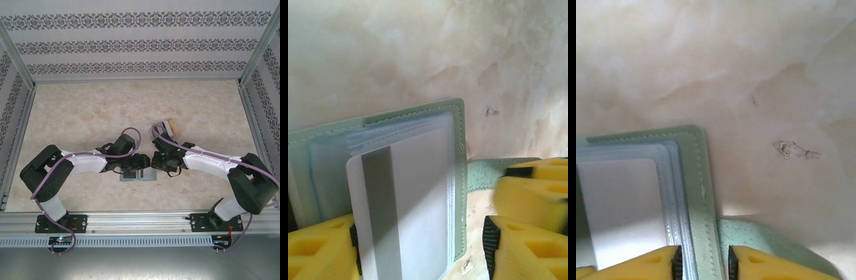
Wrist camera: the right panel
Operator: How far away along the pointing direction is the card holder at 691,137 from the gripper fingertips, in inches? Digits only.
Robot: 1.3
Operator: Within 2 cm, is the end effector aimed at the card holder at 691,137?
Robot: No.
